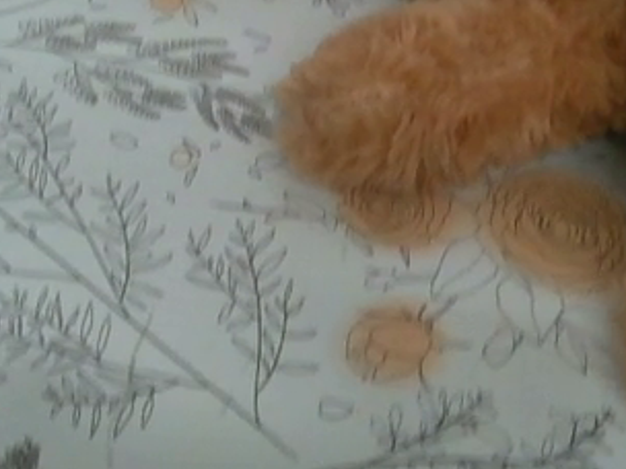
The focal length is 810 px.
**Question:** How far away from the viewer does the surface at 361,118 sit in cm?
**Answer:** 19.0 centimetres.

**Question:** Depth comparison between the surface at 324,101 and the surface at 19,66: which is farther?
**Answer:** The surface at 19,66.

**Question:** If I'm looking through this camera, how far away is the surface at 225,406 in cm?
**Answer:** 17.2 centimetres.

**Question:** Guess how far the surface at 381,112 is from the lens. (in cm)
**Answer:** 18.9 centimetres.

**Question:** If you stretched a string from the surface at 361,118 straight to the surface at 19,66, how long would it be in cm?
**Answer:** 10.7 centimetres.

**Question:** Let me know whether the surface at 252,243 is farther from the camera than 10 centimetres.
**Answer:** Yes.

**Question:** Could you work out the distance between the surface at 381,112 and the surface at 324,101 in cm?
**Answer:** 1.4 centimetres.

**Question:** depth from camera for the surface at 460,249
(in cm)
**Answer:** 20.0 centimetres.

